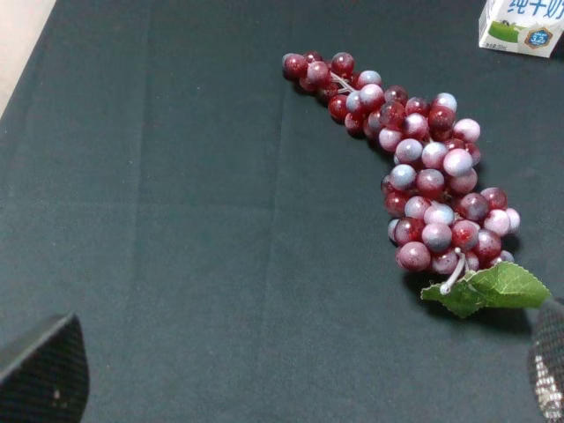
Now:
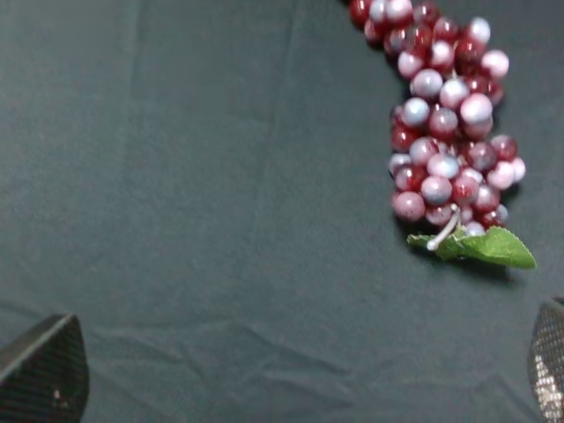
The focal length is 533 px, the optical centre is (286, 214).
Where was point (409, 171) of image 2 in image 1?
[407, 224]
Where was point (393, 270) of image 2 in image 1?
[412, 333]
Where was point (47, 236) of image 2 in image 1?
hidden
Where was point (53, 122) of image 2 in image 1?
[65, 231]
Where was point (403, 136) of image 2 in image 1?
[396, 200]
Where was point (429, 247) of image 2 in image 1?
[442, 291]
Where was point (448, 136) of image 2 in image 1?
[438, 191]
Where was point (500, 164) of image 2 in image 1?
[493, 211]
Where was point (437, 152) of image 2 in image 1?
[430, 205]
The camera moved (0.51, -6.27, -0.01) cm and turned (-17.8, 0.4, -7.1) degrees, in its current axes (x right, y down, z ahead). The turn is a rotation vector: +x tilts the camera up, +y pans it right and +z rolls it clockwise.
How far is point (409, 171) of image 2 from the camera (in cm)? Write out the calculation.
Same point in image 1: (407, 224)
Lens distortion: small
With the camera's turn undone = (407, 224) rotated by (17.8, -0.4, 7.1) degrees = (416, 70)
Disparity in y = 70 - 171 = -101 px
Pixels from centre = 70 - 214 = -144 px
Depth = (focal length * move down - pixels from centre * move ahead) / disparity = (533 * (-6.27) - (-144) * (-0.01)) / (-101) = (-3341.91 - 1.44) / (-101) = -3343.35 / (-101) = 33.1 cm
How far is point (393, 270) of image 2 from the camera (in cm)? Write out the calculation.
Same point in image 1: (412, 333)
Lens distortion: small
With the camera's turn undone = (412, 333) rotated by (17.8, -0.4, 7.1) degrees = (400, 180)
Disparity in y = 180 - 270 = -90 px
Pixels from centre = 180 - 214 = -34 px
Depth = (focal length * move down - pixels from centre * move ahead) / disparity = (533 * (-6.27) - (-34) * (-0.01)) / (-90) = (-3341.91 - 0.34) / (-90) = -3342.25 / (-90) = 37.1 cm
